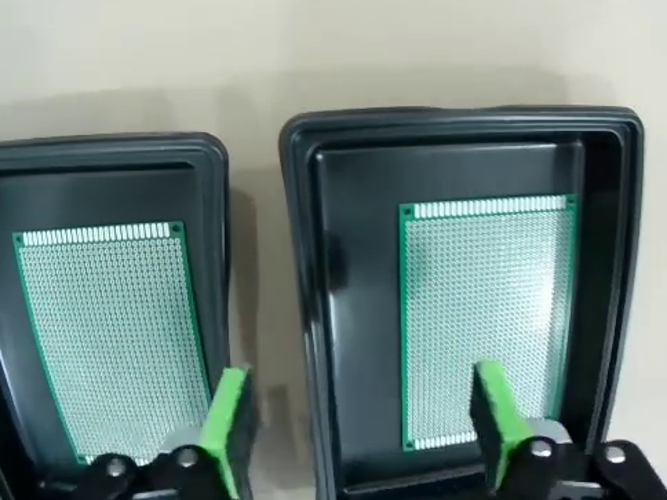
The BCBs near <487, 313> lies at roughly 21.0 centimetres from the camera.
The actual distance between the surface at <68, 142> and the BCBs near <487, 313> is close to 17.9 centimetres.
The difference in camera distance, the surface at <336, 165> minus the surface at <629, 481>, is 10.3 centimetres.
